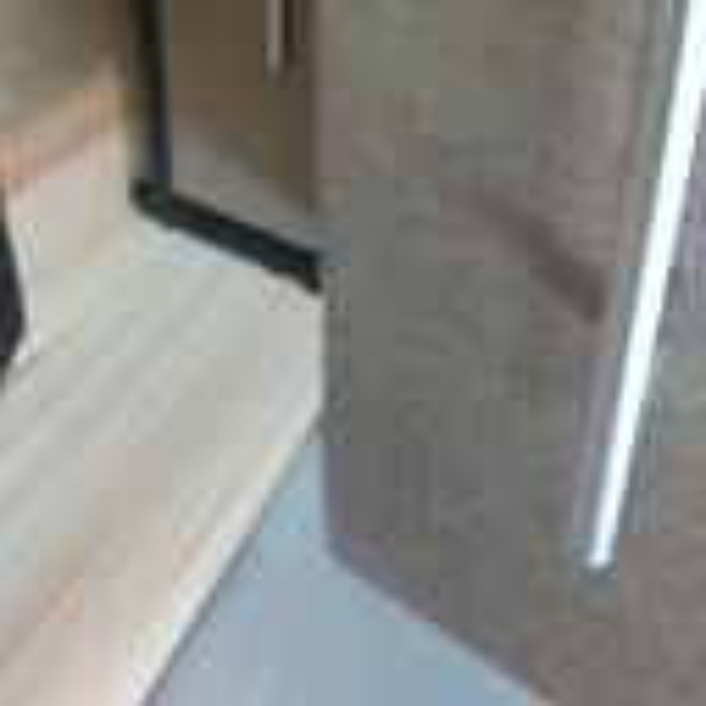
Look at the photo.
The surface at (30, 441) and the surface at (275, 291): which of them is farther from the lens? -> surface at (275, 291)
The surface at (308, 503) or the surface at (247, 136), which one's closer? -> surface at (247, 136)
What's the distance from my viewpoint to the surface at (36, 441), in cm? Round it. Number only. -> 44
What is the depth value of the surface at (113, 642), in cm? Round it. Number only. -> 55
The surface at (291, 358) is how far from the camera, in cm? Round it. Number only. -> 74
